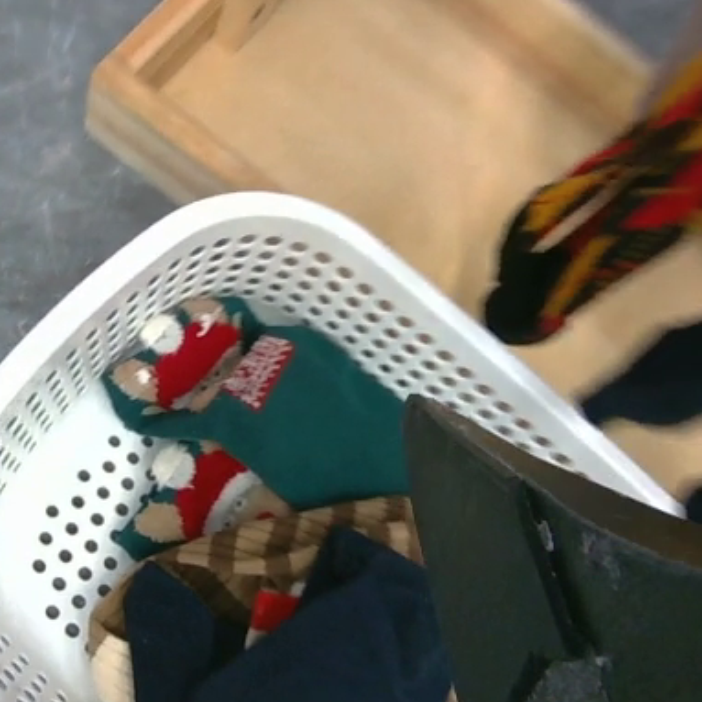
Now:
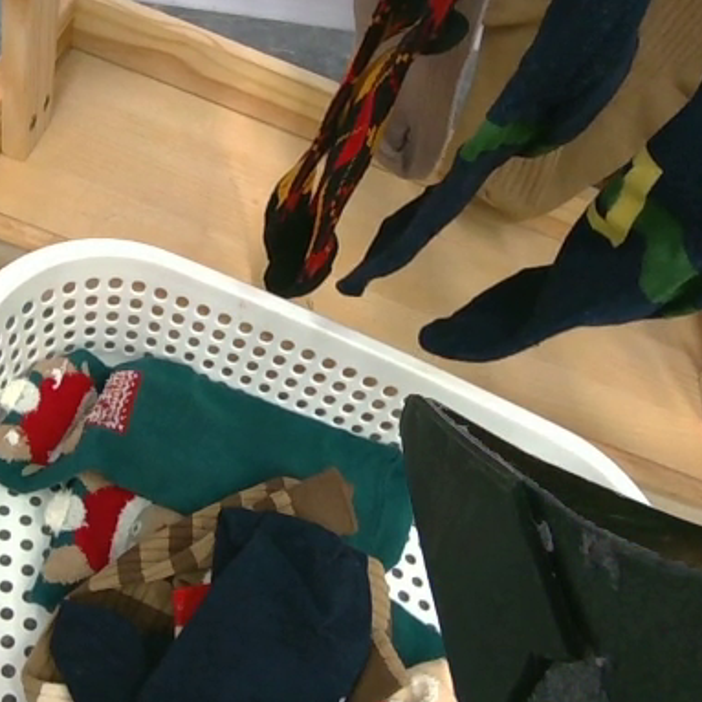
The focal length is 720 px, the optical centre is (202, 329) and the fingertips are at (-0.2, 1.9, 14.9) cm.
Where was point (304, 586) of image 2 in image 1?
[395, 642]
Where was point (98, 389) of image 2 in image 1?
[243, 347]
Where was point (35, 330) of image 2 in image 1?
[197, 271]
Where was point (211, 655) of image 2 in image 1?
[277, 677]
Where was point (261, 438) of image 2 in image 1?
[396, 450]
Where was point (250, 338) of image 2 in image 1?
[424, 349]
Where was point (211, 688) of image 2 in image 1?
out of view
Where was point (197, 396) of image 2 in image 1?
[343, 387]
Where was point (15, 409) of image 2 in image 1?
[153, 348]
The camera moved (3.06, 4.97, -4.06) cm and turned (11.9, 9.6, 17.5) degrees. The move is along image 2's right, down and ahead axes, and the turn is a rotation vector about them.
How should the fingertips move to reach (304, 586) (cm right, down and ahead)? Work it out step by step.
Same point in image 1: (395, 642)
Lens distortion: small
With the camera's turn undone = (395, 642) rotated by (-11.9, -9.6, -17.5) degrees = (399, 756)
Disparity in y = 756 - 586 = 170 px
Pixels from centre = 756 - 329 = 427 px
Depth = (focal length · move down - pixels from centre · move ahead) / disparity = (720 · 4.97 - 427 · (-4.06)) / 170 = (3578.4 - (-1733.62)) / 170 = 5312.02 / 170 = 31.2 cm
Right of the camera = (x - centre x) · depth / focal length = (304 - 202) · 31.2 / 720 = 4.4 cm
Down from the camera = (y - centre y) · depth / focal length = (586 - 329) · 31.2 / 720 = 11.1 cm
From the fingertips = (right, down, depth) - fingertips = (4.4, 11.1, 31.2) - (-0.2, 1.9, 14.9) = (4.6, 9.2, 16.3) cm
Would the fingertips close on that exact spot? no
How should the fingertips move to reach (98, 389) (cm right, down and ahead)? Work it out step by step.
Same point in image 1: (243, 347)
Lens distortion: small
With the camera's turn undone = (243, 347) rotated by (-11.9, -9.6, -17.5) degrees = (150, 503)
Disparity in y = 503 - 389 = 114 px
Pixels from centre = 503 - 329 = 174 px
Depth = (focal length · move down - pixels from centre · move ahead) / disparity = (720 · 4.97 - 174 · (-4.06)) / 114 = (3578.4 - (-706.44)) / 114 = 4284.84 / 114 = 37.6 cm
Right of the camera = (x - centre x) · depth / focal length = (98 - 202) · 37.6 / 720 = -5.4 cm
Down from the camera = (y - centre y) · depth / focal length = (389 - 329) · 37.6 / 720 = 3.1 cm
From the fingertips = (right, down, depth) - fingertips = (-5.4, 3.1, 37.6) - (-0.2, 1.9, 14.9) = (-5.2, 1.2, 22.7) cm
Would the fingertips close on that exact spot? no
